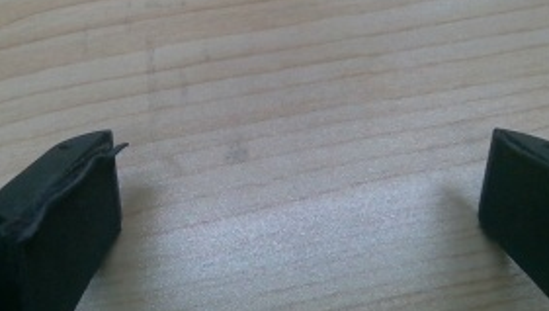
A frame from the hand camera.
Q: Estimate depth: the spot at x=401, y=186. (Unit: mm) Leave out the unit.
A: 111
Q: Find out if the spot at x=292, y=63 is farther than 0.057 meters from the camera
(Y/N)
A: Y.
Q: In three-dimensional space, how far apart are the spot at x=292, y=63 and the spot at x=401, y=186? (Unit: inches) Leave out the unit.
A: 1.8
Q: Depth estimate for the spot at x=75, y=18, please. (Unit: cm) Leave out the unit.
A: 12.8
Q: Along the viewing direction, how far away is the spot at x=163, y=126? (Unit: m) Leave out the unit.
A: 0.115
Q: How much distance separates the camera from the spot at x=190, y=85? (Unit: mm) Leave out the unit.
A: 120
